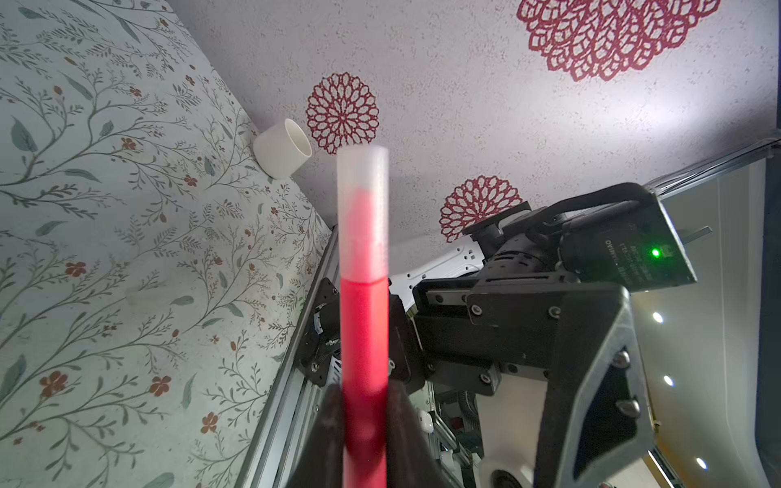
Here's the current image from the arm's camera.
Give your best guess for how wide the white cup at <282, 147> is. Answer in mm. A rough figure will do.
114

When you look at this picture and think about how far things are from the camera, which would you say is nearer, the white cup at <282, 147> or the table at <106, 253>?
table

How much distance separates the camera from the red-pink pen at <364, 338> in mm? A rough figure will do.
82

